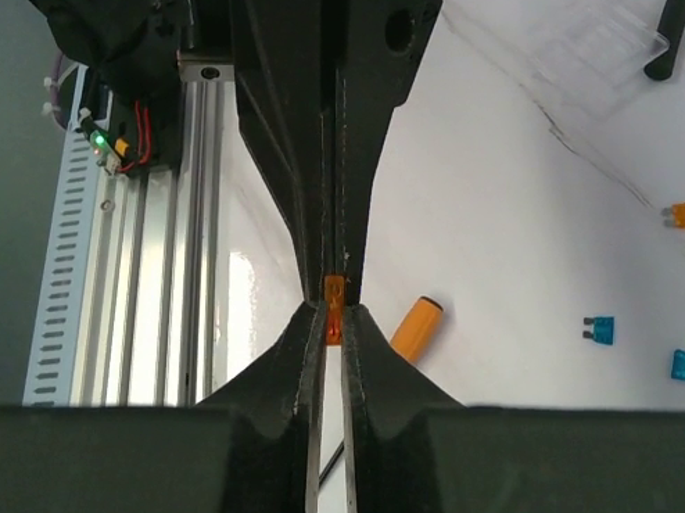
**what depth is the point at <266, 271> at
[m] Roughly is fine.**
About 0.43 metres from the camera.

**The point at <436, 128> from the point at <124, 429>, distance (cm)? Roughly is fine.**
About 44 centimetres, straight-line.

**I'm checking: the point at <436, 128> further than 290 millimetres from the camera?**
Yes.

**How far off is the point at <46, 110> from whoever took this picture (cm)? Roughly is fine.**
Its depth is about 53 centimetres.

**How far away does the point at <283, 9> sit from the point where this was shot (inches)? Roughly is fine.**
It's about 5 inches away.

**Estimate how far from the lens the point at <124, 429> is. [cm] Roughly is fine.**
Somewhere near 3 centimetres.

